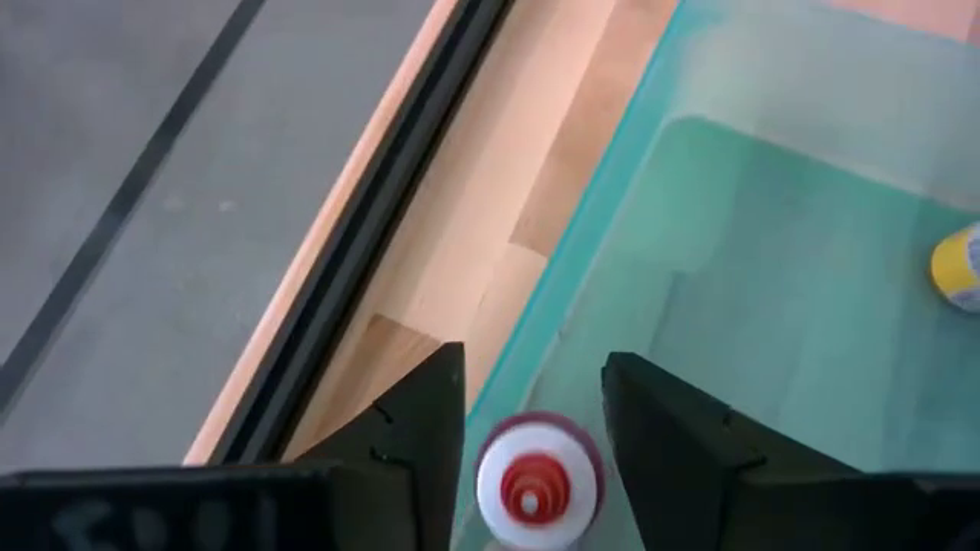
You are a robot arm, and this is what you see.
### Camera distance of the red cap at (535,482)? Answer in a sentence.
Its depth is about 105 millimetres.

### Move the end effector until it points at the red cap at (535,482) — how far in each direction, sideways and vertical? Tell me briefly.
1 millimetre left and 21 millimetres down.

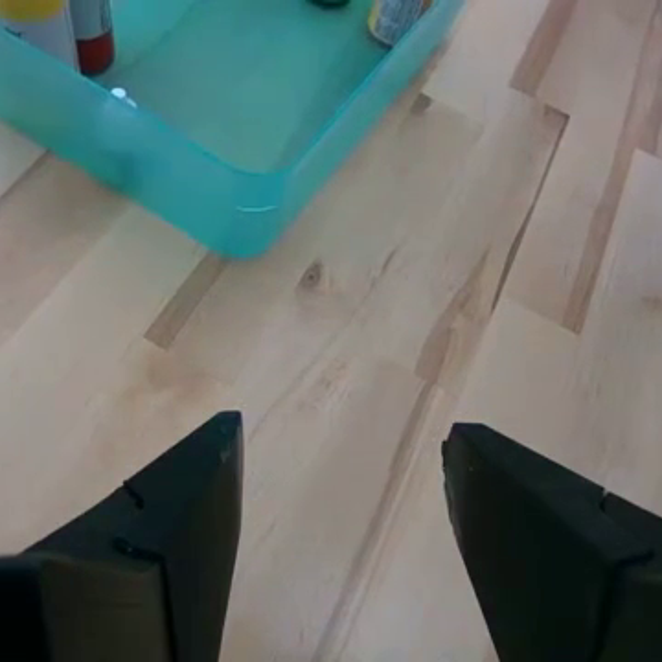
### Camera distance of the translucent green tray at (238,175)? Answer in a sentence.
Its depth is about 219 millimetres.

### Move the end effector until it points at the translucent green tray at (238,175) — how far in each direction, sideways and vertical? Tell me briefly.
32 millimetres left and 36 millimetres up.

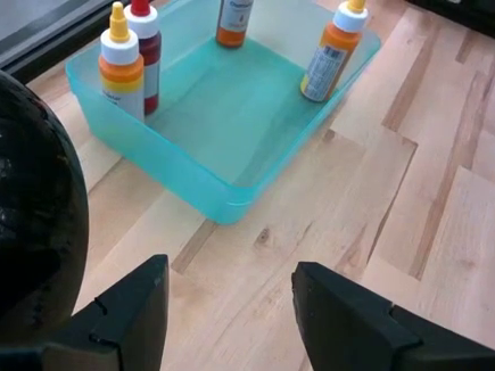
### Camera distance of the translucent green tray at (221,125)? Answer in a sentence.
Its depth is about 365 millimetres.

